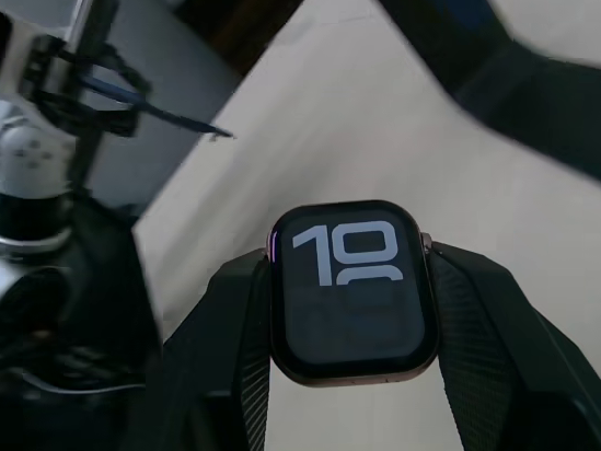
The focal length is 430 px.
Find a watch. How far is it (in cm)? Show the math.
Pixel: (353, 292)
Opposite edges: (345, 203), (357, 383)
Size in the image = √((357 − 345)² + (383 − 203)²) = 180 px
Physical size ≈ 3.9 cm
Distance from the camera = focal length × physical size ÷ size in the image = 430 × 3.9 ÷ 180 = 9.3 cm
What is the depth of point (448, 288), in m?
0.086
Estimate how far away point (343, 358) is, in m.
0.080
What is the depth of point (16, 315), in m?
0.330
